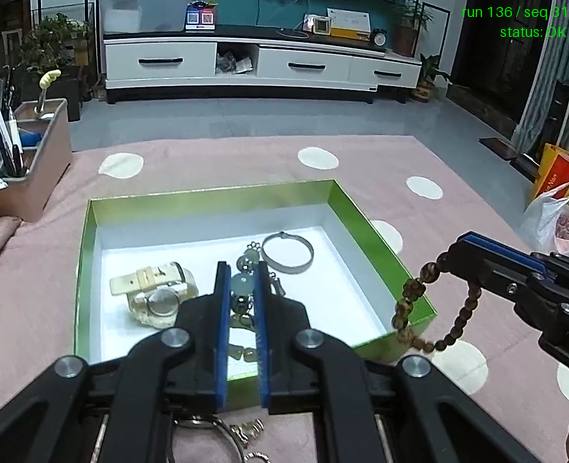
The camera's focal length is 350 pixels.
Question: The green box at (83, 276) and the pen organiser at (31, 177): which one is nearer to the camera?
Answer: the green box

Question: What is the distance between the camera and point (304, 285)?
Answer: 0.370 m

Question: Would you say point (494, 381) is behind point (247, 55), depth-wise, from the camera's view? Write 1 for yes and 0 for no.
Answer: 0

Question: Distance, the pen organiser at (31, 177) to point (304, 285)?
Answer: 0.343 m

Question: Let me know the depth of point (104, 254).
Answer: 0.345 m

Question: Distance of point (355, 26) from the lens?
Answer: 2.021 m

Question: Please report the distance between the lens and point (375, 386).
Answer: 0.077 m

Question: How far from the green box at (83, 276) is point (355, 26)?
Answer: 2.363 m

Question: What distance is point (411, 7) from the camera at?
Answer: 2.000 m

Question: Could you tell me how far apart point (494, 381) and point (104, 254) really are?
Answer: 0.451 m

